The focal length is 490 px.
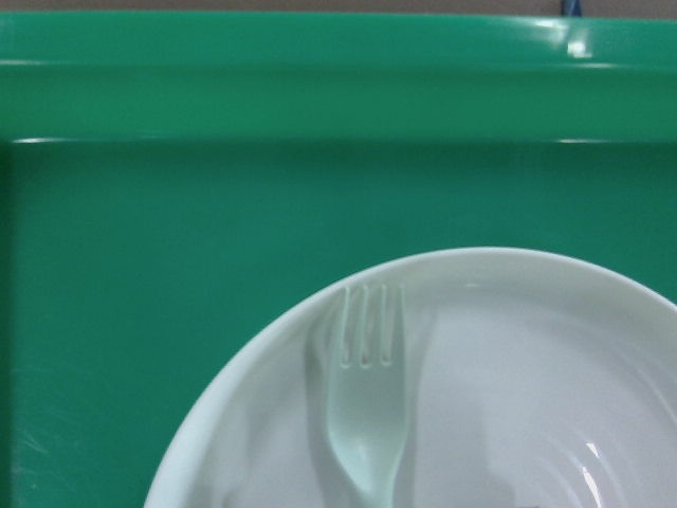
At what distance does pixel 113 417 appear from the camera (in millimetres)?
144

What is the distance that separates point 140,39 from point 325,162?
0.193 feet

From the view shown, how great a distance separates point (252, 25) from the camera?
4.75 inches

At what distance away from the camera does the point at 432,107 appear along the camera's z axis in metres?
0.138

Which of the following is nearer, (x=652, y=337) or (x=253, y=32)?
(x=253, y=32)

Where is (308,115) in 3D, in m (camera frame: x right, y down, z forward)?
(-0.009, -0.040, 0.139)

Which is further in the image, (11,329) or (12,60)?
(11,329)

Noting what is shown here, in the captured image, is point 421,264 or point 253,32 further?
point 421,264

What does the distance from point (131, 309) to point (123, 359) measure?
0.015 m

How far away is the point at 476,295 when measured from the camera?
14.9 cm

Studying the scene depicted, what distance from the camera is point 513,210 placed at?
15.3cm

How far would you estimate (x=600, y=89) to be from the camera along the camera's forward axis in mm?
134

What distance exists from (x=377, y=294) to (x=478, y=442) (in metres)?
0.054

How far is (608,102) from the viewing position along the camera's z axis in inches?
5.46

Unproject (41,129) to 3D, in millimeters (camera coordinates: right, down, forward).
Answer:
(-85, -37, 141)

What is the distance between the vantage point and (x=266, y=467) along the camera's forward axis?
0.479 feet

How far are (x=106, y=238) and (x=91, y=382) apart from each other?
0.042m

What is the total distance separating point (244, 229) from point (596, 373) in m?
0.116

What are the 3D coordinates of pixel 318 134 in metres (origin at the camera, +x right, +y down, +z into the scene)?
(-0.006, -0.037, 0.148)

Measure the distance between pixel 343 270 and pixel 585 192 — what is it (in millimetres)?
80

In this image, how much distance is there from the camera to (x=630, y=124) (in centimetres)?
14.8
